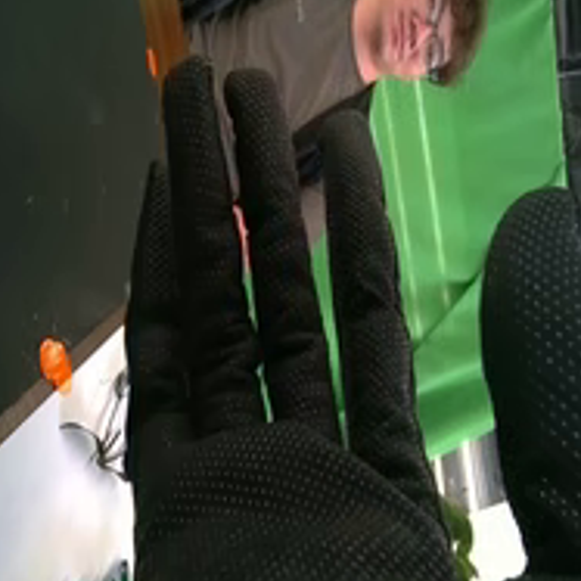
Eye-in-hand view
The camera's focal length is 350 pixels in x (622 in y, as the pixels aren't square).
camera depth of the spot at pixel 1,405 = 0.16 m.
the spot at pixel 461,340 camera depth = 1.42 m.
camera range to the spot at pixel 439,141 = 1.32 m.
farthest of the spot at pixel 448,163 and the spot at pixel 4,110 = The spot at pixel 448,163.
